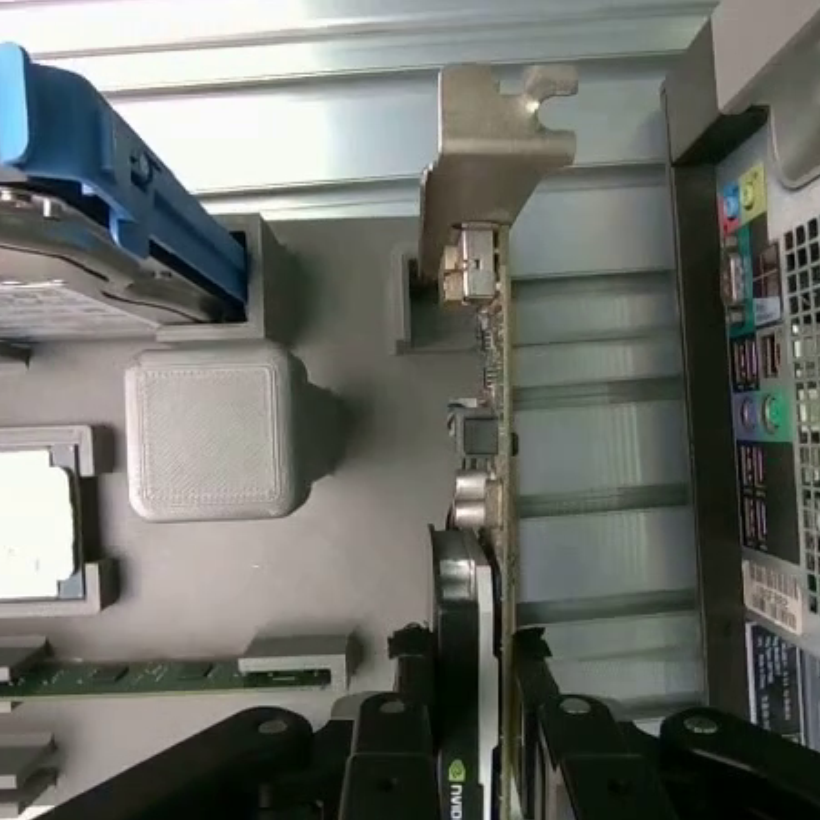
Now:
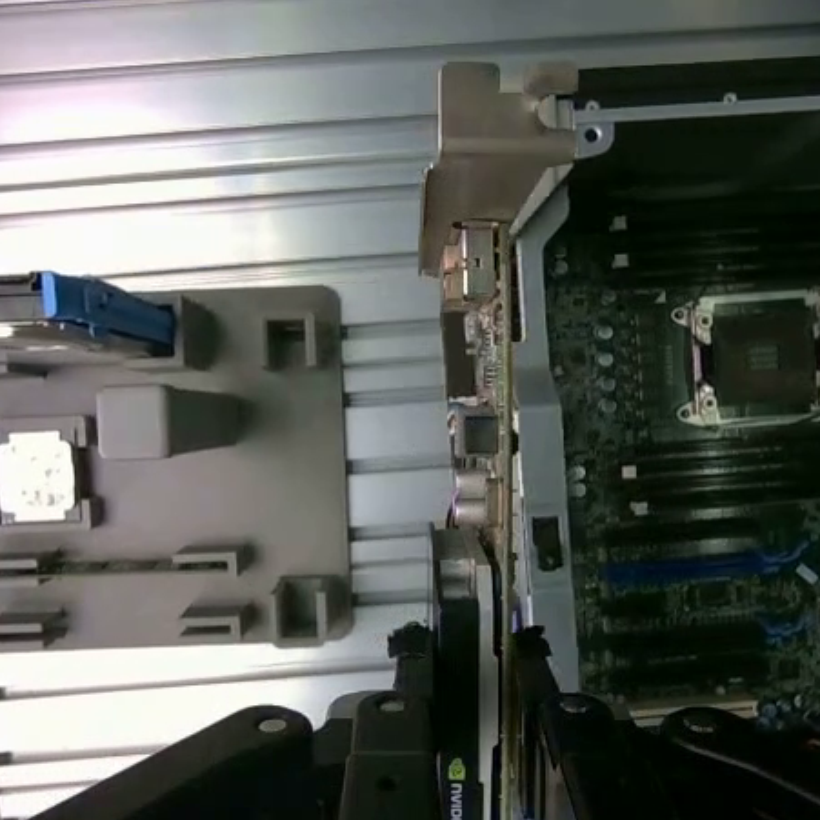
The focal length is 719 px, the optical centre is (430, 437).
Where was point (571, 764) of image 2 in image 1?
on the gripper
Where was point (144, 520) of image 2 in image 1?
[188, 596]
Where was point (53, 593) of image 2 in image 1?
[36, 718]
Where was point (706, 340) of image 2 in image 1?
out of view
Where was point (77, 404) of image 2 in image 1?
[79, 406]
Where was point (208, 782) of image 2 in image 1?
on the gripper
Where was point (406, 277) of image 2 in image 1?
[608, 204]
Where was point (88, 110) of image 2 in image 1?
out of view
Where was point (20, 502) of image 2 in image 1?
out of view
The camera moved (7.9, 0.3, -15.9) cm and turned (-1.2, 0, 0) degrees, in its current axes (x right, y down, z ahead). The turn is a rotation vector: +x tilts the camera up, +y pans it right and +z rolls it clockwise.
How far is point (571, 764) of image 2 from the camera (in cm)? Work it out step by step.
Match in image 1: it moves with the camera, so can't triangulate
Depth by eye ≈ 9.0 cm
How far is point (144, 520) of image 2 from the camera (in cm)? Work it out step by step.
Match in image 1: (188, 596)
Lens distortion: small
Without the rotation = (188, 596) rotated by (1.2, 0, 0) degrees = (189, 580)
Disparity in y = 580 − 520 = 60 px
Pixels from centre = 580 − 437 = 143 px
Depth = (focal length × move down − pixels from centre × move ahead) / disparity = (719 × 0.3 − 143 × (-15.9)) / 60 = (215.7 − (-2273.7)) / 60 = 2489.4 / 60 = 41.5 cm
